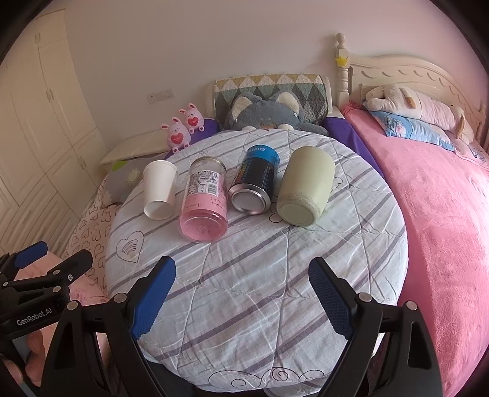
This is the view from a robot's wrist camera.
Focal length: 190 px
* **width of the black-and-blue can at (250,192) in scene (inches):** 2.2
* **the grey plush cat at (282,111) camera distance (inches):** 33.9
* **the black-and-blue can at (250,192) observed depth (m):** 0.259
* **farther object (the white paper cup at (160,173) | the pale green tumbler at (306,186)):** white paper cup
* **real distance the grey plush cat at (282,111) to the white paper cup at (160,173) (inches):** 31.1
